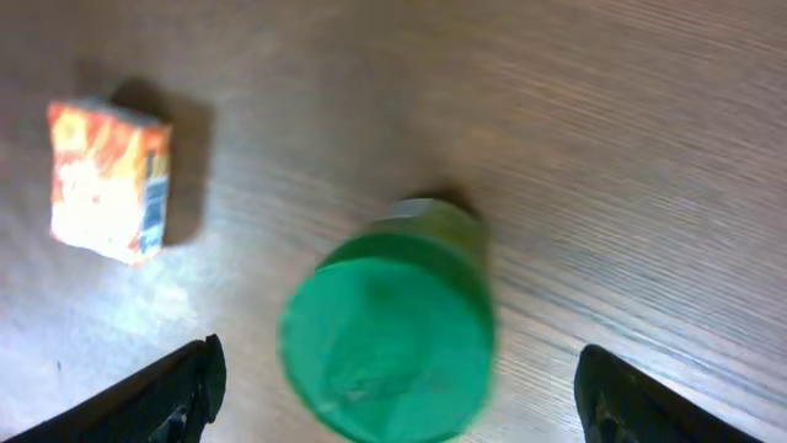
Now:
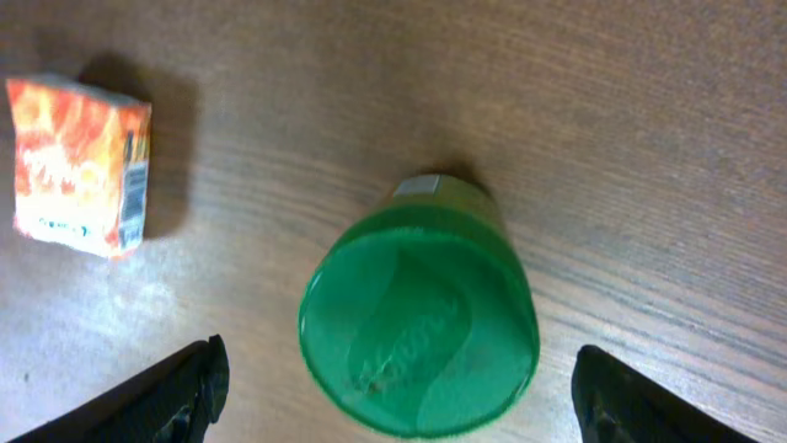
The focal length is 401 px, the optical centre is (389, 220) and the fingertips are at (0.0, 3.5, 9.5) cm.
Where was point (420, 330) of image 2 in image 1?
[388, 351]
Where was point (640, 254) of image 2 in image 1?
[627, 281]
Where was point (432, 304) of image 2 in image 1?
[399, 328]
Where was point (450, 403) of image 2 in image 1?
[415, 418]
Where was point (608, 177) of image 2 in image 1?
[594, 205]
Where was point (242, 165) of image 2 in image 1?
[250, 182]
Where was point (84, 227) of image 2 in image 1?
[109, 234]
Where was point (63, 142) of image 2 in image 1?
[94, 158]
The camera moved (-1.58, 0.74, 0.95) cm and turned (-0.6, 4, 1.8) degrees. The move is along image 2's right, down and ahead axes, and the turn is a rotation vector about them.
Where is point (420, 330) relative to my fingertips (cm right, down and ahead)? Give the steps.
Match in image 1: (388, 351)
Lens distortion: small
Corrected for the turn = (388, 351) rotated by (0.6, -4, -1.8) degrees = (364, 347)
Parallax in x = 364 - 420 = -56 px
Pixels from centre = 364 - 389 = -25 px
Depth = (focal length * move right - pixels from centre * move ahead) / parallax = (401 * (-1.58) - (-25) * 0.95) / (-56) = (-633.58 - (-23.75)) / (-56) = -609.83 / (-56) = 10.9 cm
Right of the camera = (x - centre x) * depth / focal length = (420 - 389) * 10.9 / 401 = 0.8 cm
Down from the camera = (y - centre y) * depth / focal length = (330 - 220) * 10.9 / 401 = 3.0 cm
Offset = (right, down, depth) - fingertips = (0.8, 3.0, 10.9) - (0.0, 3.5, 9.5) = (0.8, -0.5, 1.4) cm
Between the fingers? maybe
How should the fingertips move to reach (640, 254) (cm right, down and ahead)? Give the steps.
Match in image 1: (627, 281)
Lens distortion: small
Corrected for the turn = (627, 281) rotated by (0.6, -4, -1.8) degrees = (592, 268)
Parallax in x = 592 - 640 = -48 px
Pixels from centre = 592 - 389 = 203 px
Depth = (focal length * move right - pixels from centre * move ahead) / parallax = (401 * (-1.58) - 203 * 0.95) / (-48) = (-633.58 - 192.85) / (-48) = -826.43 / (-48) = 17.2 cm
Right of the camera = (x - centre x) * depth / focal length = (640 - 389) * 17.2 / 401 = 10.8 cm
Down from the camera = (y - centre y) * depth / focal length = (254 - 220) * 17.2 / 401 = 1.5 cm
Offset = (right, down, depth) - fingertips = (10.8, 1.5, 17.2) - (0.0, 3.5, 9.5) = (10.8, -2.0, 7.7) cm
Between the fingers? no
